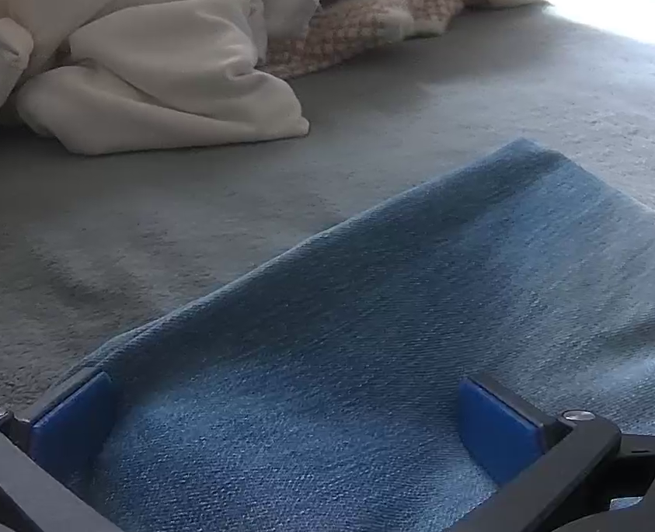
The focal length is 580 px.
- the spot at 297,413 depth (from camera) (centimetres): 14
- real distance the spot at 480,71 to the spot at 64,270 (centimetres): 33
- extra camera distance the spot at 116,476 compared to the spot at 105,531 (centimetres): 6
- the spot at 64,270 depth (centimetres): 25
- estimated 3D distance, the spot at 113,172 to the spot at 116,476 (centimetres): 25
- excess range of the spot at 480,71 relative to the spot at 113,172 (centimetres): 8
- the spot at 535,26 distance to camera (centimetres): 52
